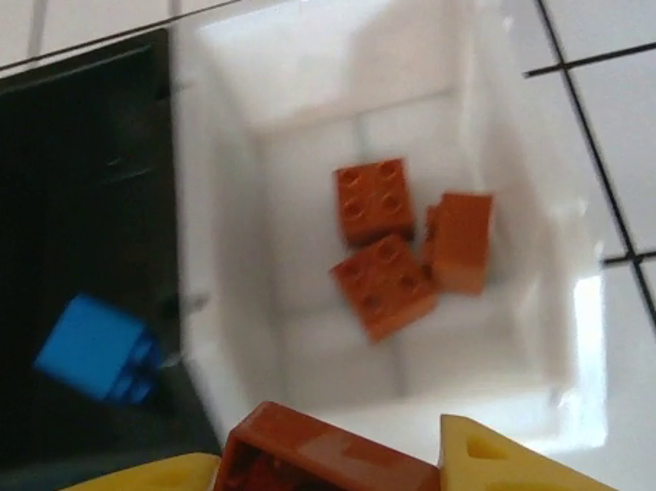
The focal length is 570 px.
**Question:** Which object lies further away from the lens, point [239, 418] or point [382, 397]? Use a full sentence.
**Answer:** Looking at point [239, 418] and point [382, 397], the one further back is point [382, 397].

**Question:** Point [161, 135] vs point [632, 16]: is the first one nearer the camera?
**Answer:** Yes

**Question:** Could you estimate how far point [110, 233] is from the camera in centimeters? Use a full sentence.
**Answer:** From the lens, point [110, 233] is about 28.7 cm away.

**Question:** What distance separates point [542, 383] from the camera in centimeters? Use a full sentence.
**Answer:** The range from the camera to point [542, 383] is 18.1 cm.

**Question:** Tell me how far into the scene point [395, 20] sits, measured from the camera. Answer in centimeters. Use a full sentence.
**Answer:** Point [395, 20] is at a depth of 23.5 cm.

